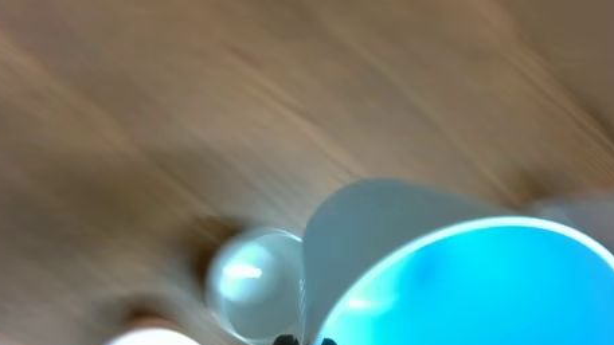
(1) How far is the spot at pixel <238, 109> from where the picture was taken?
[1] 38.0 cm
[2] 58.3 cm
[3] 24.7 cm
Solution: [1] 38.0 cm
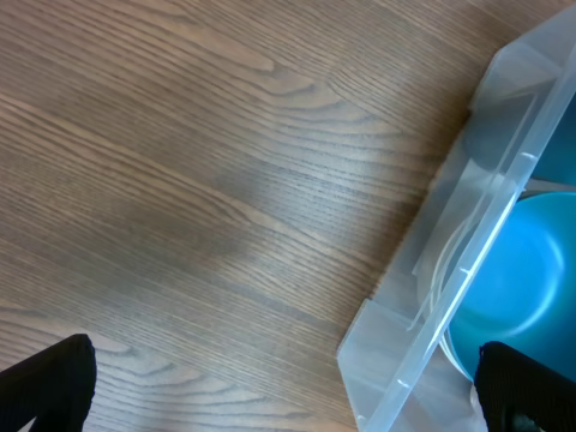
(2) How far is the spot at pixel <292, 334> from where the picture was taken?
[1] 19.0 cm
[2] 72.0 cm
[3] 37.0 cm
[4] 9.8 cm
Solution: [3] 37.0 cm
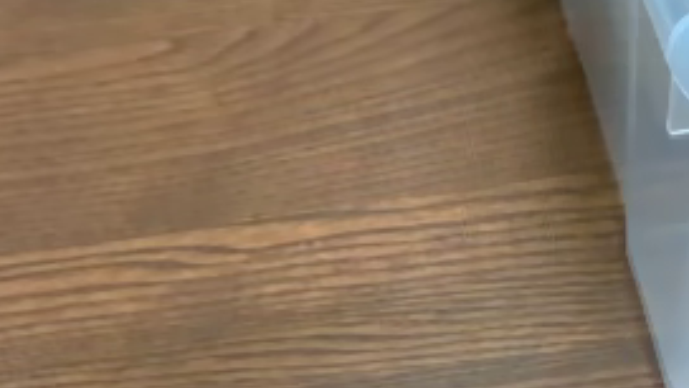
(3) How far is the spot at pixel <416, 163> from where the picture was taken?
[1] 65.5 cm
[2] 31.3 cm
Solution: [2] 31.3 cm
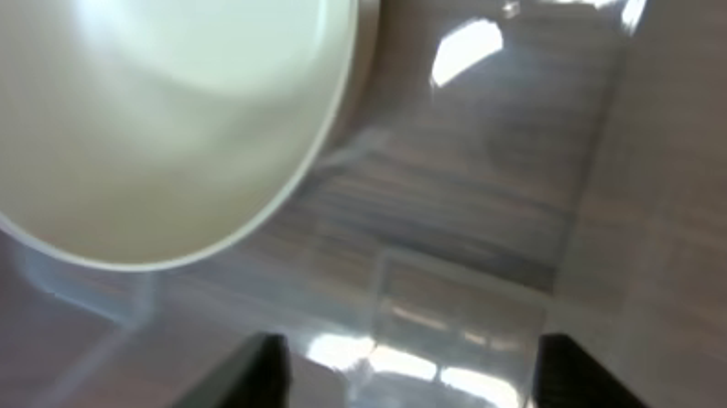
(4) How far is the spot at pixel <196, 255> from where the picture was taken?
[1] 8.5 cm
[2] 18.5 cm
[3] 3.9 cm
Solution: [2] 18.5 cm
